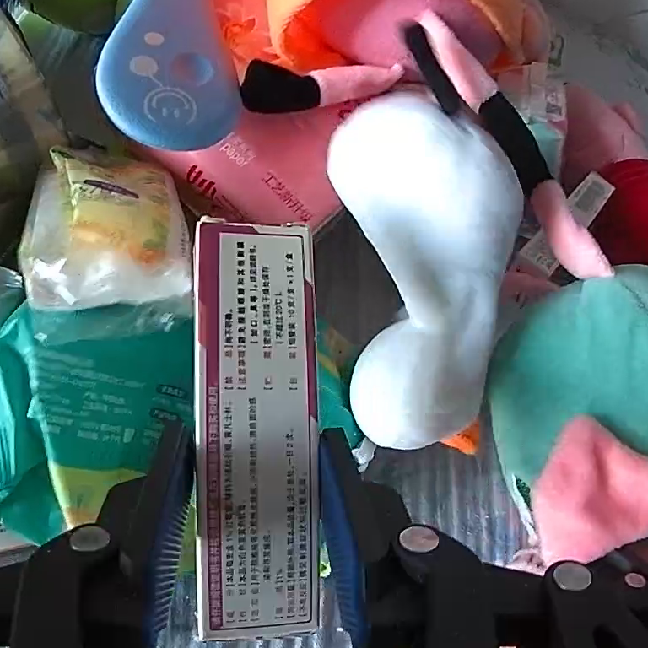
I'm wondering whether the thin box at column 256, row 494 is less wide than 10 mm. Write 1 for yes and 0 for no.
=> 0
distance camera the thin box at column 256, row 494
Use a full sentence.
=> The estimated depth of the thin box at column 256, row 494 from the camera is 113 mm.
